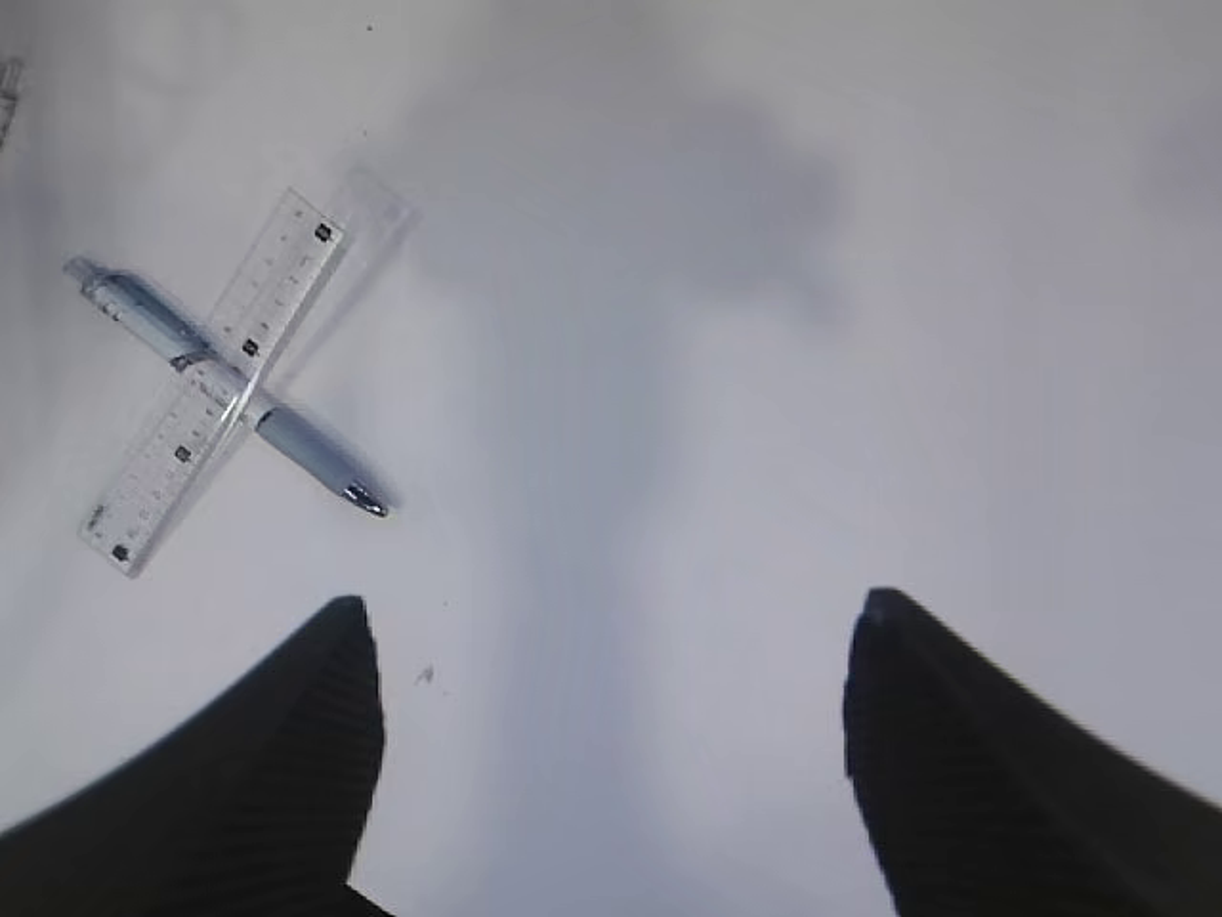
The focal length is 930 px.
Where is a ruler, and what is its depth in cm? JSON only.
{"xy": [281, 276], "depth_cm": 32.2}
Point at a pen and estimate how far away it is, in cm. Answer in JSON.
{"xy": [121, 295], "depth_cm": 34.2}
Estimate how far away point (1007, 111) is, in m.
0.304
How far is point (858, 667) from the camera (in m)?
0.113
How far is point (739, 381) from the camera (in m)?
0.322
